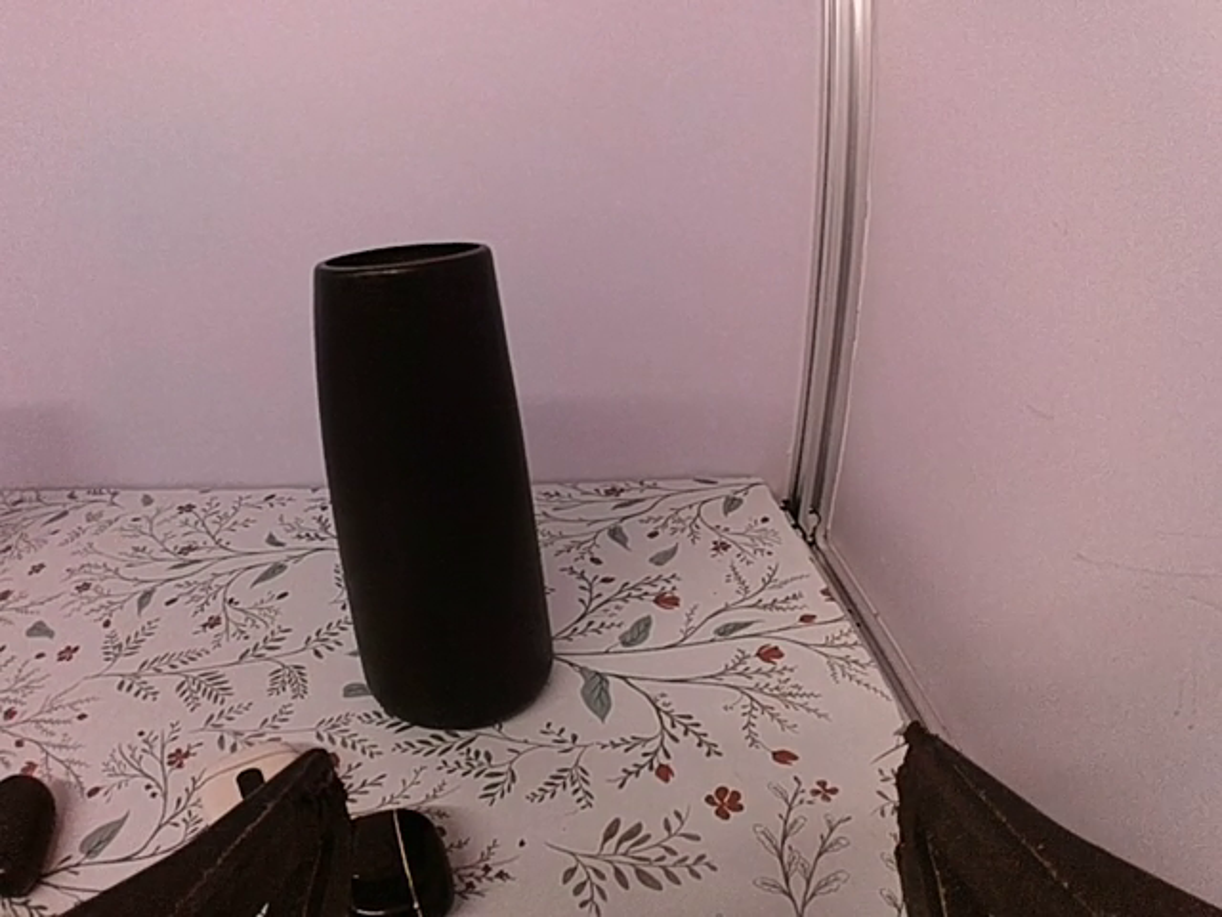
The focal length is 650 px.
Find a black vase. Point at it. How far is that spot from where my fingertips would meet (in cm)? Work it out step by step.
Where the fingertips would meet: at (622, 788), depth ≈ 9.3 cm
Black vase: at (430, 490), depth ≈ 23.7 cm
Ahead = object depth - fingertip depth = 23.7 - 9.3 = 14.4 cm
Right of the fingertips ≈ -7.0 cm
Down from the fingertips ≈ -3.9 cm
Total distance = √(ahead² + right² + down²) = √(14.4² + (-7.0)² + (-3.9)²) = 16.5 cm
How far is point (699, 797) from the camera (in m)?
0.253
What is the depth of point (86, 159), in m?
0.384
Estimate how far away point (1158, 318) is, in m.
0.177
